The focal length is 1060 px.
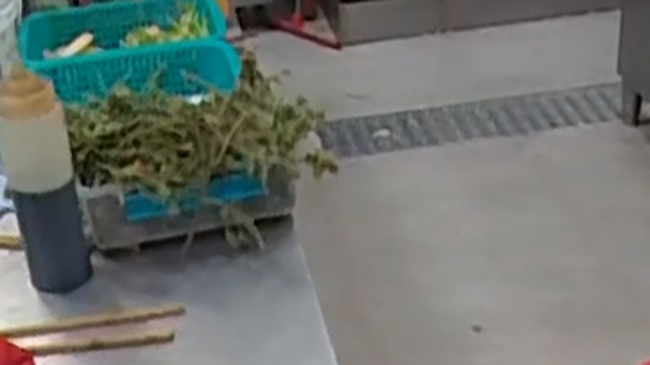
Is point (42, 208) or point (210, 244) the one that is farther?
point (210, 244)

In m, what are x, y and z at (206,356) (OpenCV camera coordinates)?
(-0.111, 0.164, 0.983)

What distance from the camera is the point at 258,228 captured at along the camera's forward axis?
1174mm

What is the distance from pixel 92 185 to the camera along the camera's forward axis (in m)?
1.123

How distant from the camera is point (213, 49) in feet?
4.690

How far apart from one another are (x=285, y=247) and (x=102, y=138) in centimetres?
23.0

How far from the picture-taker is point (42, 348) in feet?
3.333

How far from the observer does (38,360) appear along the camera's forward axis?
0.976 m

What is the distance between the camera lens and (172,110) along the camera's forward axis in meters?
1.125

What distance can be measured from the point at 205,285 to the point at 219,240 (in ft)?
0.310

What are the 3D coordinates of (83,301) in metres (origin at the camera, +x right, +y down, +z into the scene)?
(-0.249, 0.123, 1.075)

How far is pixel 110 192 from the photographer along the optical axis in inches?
43.55

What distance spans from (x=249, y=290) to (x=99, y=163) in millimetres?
219

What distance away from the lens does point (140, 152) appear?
1128mm

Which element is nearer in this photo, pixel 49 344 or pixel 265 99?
pixel 49 344

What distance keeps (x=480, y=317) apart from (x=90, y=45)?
1.294 m

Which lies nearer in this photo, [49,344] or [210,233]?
[49,344]

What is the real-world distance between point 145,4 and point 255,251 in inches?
23.48

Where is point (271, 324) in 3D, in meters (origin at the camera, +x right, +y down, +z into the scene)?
(-0.052, 0.138, 1.021)

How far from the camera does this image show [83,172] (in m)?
1.129

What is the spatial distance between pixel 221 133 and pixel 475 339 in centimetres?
136.9
